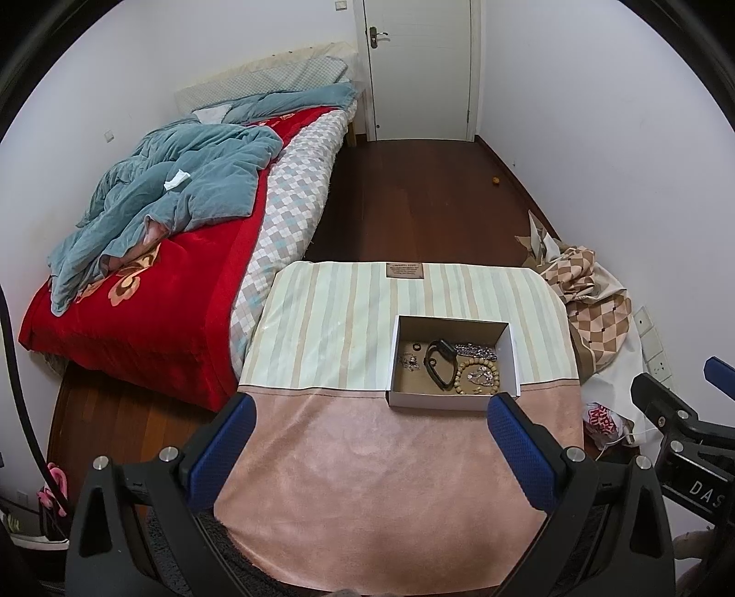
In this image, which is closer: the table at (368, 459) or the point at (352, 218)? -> the table at (368, 459)
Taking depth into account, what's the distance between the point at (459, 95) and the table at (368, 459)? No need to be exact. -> 2500 mm
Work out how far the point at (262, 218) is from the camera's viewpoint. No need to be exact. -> 671 mm
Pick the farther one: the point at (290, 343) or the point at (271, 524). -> the point at (290, 343)
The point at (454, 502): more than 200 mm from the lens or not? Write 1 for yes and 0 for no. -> 1
